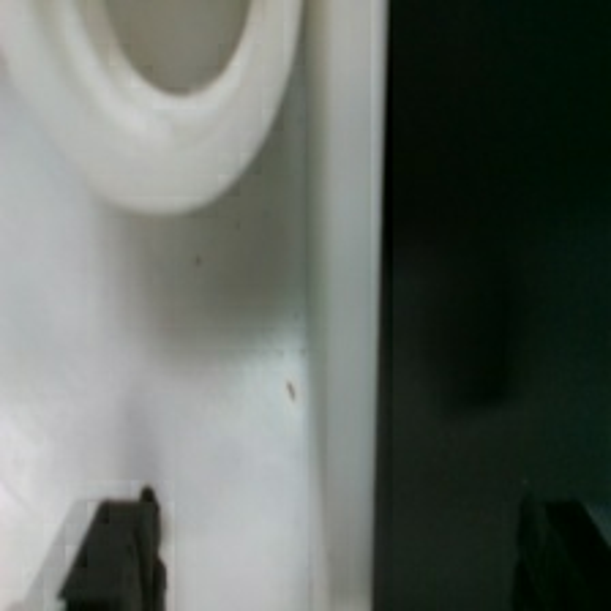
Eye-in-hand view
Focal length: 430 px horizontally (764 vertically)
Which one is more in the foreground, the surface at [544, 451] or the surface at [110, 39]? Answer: The surface at [110, 39]
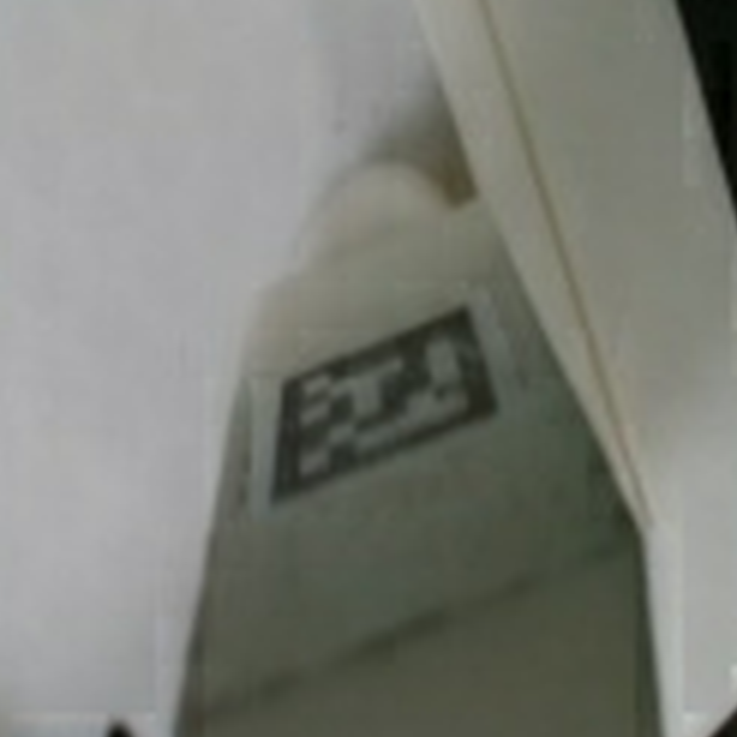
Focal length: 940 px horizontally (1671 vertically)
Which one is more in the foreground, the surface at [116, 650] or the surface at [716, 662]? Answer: The surface at [716, 662]
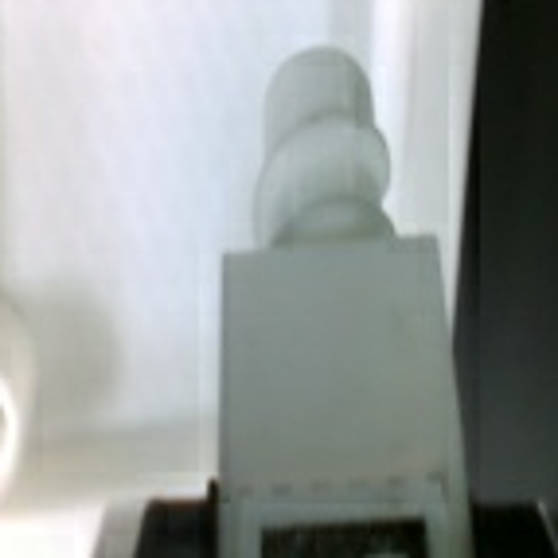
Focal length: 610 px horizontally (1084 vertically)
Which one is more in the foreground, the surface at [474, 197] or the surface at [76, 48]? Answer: The surface at [76, 48]
